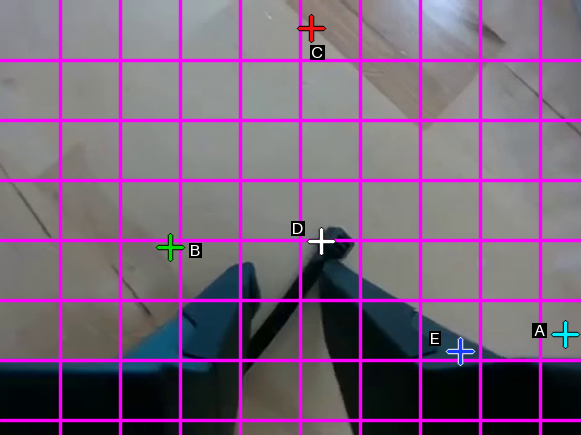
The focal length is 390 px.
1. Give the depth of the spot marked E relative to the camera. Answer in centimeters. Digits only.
6.3
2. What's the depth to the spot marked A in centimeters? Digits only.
11.5
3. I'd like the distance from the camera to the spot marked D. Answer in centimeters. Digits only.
10.1
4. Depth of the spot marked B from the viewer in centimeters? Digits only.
9.3
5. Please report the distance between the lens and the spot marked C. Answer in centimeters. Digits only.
10.9
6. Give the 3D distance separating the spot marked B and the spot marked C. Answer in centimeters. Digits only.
7.1
